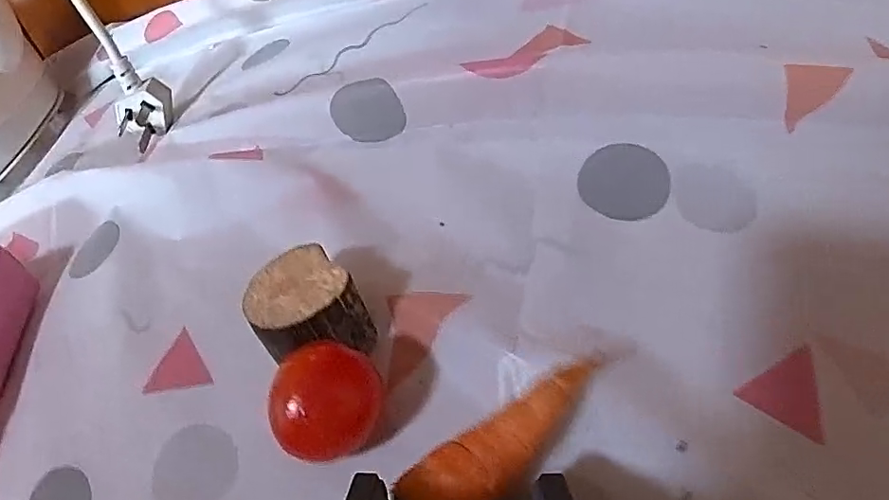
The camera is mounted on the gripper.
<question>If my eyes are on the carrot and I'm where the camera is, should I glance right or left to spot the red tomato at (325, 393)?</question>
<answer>left</answer>
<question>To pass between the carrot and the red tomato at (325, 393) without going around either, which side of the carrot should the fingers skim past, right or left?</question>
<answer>left</answer>
